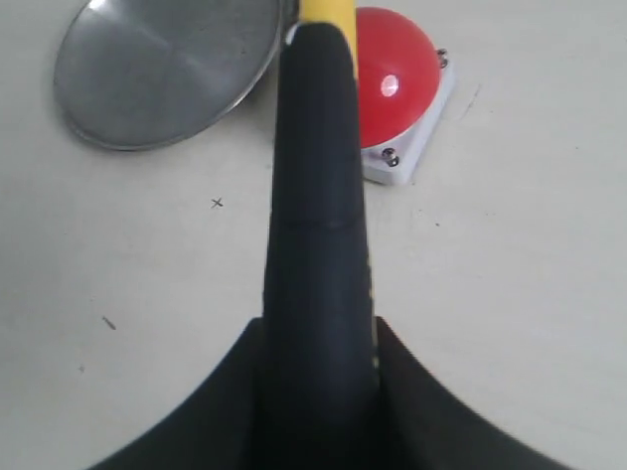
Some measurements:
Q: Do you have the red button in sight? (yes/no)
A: yes
